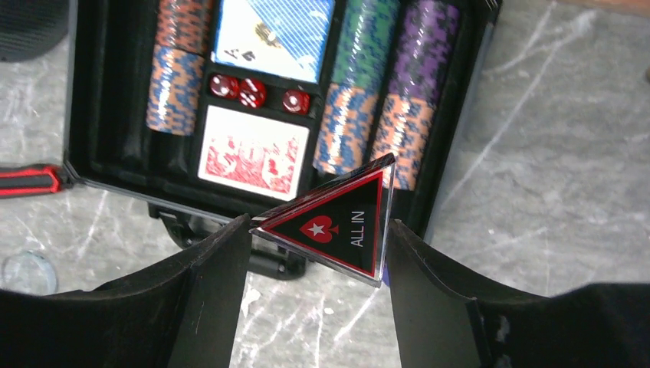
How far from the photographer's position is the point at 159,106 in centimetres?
27.1

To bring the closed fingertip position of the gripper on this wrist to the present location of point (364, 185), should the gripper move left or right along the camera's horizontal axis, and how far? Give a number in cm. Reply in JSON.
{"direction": "right", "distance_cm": 1.9}

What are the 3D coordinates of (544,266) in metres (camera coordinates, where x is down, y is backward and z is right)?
(0.075, -0.296, 0.192)

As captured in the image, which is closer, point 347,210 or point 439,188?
point 347,210

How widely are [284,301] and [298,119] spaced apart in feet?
0.61

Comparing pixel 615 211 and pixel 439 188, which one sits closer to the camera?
pixel 439 188

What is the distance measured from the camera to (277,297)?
339 millimetres

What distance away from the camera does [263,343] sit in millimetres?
351

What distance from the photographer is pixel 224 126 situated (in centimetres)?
28.8

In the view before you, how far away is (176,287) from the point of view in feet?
0.25

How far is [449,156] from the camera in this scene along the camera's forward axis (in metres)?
0.24

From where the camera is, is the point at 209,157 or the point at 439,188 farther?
the point at 209,157

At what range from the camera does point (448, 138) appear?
25.1 centimetres

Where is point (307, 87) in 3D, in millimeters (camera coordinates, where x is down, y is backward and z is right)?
(-79, -275, -19)

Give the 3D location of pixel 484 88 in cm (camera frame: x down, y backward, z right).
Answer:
(-7.8, -27.7, 12.8)

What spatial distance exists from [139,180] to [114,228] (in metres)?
0.10

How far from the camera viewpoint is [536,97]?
27.2cm

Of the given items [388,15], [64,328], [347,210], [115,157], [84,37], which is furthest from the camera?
[115,157]

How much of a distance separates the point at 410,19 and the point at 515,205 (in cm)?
18.0

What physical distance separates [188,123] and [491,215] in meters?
0.28

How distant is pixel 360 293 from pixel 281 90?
205 millimetres

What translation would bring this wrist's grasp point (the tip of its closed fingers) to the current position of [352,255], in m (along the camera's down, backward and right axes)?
(0.015, -0.002, 0.015)

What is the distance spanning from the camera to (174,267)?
0.09m

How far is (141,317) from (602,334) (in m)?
0.07

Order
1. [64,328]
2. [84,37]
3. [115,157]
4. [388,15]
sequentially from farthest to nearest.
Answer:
[115,157] > [84,37] > [388,15] > [64,328]

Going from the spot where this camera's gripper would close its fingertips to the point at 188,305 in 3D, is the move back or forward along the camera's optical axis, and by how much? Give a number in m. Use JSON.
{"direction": "back", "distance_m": 0.066}

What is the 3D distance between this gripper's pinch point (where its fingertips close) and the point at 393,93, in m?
0.14
